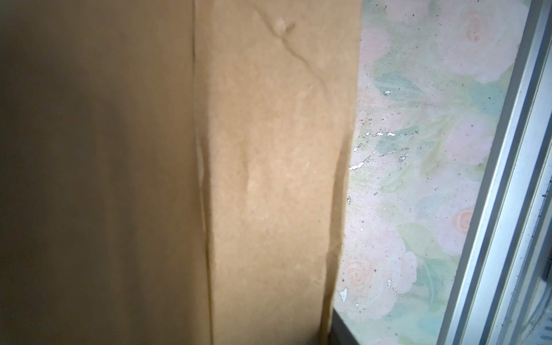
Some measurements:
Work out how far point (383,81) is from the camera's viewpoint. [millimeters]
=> 206
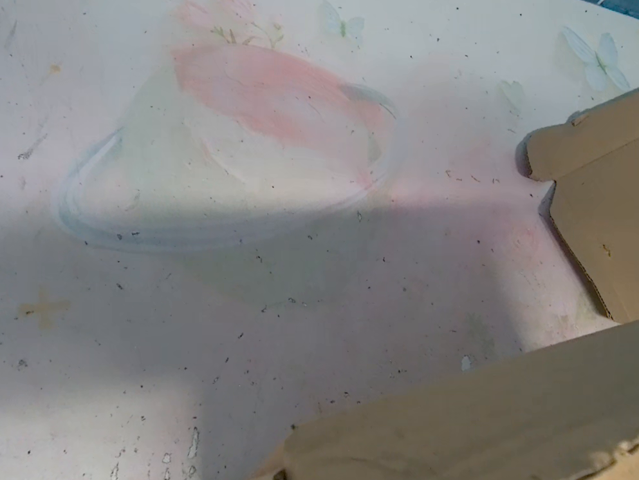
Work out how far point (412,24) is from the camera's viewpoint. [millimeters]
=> 460
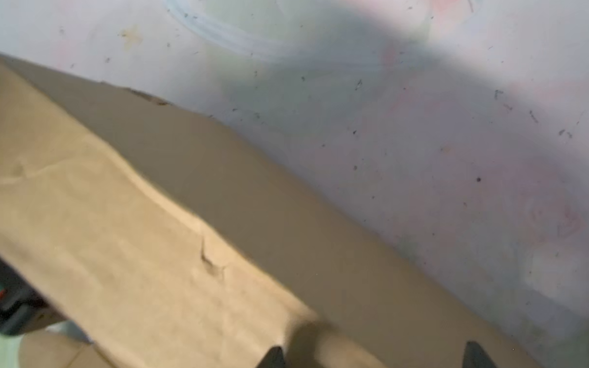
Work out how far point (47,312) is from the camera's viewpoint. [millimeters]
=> 178
